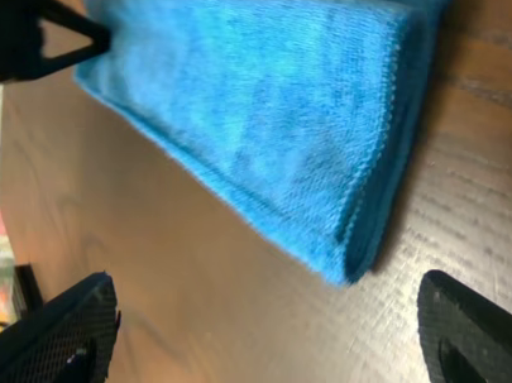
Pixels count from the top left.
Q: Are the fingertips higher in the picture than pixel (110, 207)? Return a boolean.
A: False.
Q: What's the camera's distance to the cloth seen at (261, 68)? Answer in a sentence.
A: The camera is 17.5 cm from the cloth seen at (261, 68).
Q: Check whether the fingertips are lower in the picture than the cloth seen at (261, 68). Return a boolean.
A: True.
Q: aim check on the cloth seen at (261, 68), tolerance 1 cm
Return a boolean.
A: False
